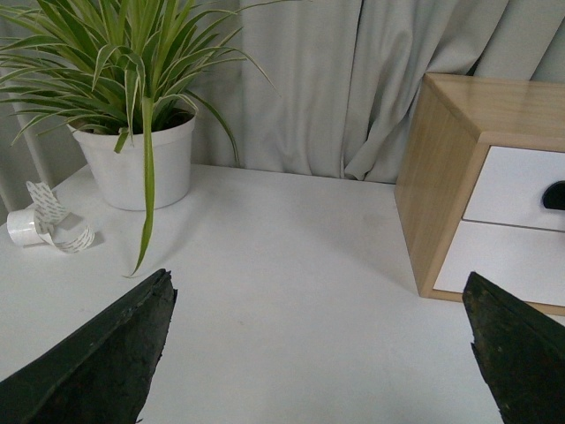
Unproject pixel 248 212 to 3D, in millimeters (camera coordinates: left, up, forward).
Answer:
(54, 7, 568)

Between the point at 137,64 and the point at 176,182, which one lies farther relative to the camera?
the point at 176,182

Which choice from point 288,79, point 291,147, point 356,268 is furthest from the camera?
point 291,147

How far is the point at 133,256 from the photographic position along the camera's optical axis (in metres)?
0.460

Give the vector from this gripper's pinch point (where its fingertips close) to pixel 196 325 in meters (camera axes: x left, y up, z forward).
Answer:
(0.101, -0.095, 0.277)

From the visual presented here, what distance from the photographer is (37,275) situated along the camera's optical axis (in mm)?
424

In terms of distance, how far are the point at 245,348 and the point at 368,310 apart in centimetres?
14.8

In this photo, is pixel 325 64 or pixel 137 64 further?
pixel 325 64

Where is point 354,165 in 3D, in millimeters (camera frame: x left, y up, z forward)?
(-134, 95, 655)

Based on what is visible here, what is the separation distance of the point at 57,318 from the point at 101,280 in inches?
2.45

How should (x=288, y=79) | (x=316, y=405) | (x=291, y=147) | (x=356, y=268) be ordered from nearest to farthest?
(x=316, y=405)
(x=356, y=268)
(x=288, y=79)
(x=291, y=147)

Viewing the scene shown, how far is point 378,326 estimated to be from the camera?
1.274 ft

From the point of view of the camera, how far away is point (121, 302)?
8.0cm

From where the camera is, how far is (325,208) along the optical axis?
589 millimetres

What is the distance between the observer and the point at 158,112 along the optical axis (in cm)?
45.9

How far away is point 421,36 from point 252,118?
296 millimetres

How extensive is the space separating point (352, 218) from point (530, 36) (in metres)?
0.352

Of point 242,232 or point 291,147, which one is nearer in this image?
point 242,232

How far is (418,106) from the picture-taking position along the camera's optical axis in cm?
55.0

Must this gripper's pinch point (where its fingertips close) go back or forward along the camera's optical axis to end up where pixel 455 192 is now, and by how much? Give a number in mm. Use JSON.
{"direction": "forward", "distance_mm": 250}

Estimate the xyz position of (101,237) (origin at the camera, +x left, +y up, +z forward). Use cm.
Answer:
(25.3, -2.8, 48.9)

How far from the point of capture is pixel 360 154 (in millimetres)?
628

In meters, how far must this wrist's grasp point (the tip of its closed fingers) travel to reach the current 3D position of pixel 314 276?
0.357

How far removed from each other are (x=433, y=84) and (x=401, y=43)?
0.253 ft

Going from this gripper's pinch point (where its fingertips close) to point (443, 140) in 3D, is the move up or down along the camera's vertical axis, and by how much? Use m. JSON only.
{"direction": "up", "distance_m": 0.109}

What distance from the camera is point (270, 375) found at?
1.094ft

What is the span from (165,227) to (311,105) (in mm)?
314
